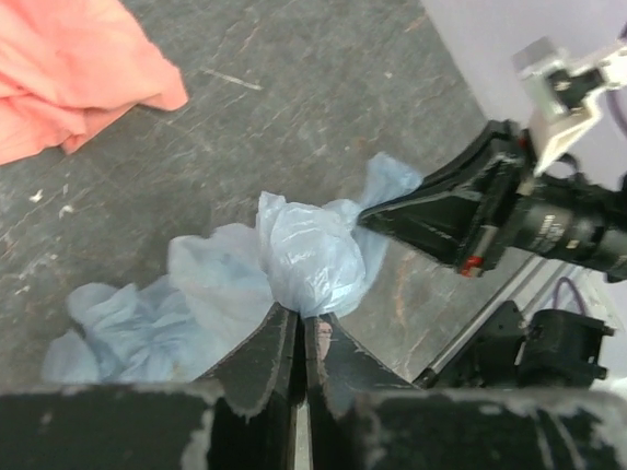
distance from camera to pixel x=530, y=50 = 29.2cm.
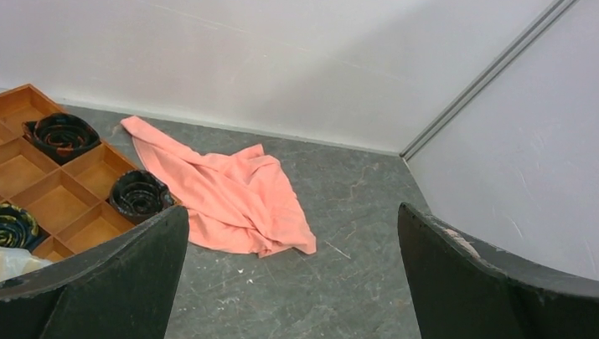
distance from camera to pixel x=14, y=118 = 60.7cm.
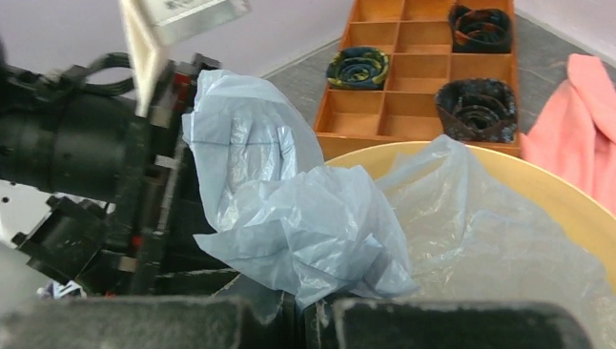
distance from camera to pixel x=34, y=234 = 40.6cm.
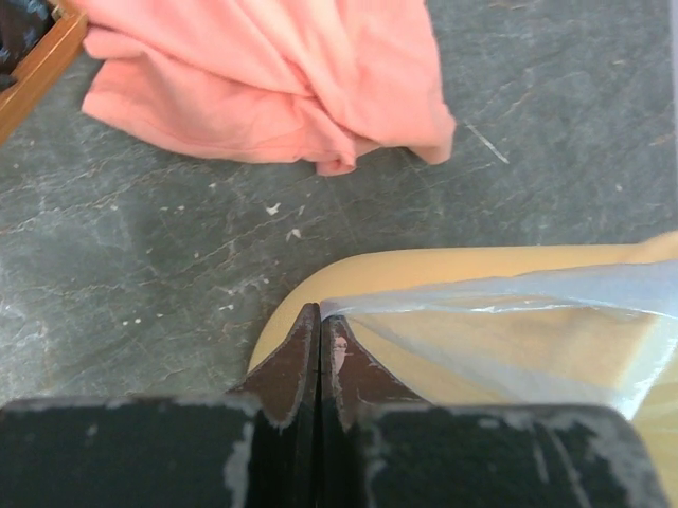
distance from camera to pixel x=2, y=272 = 24.8cm.
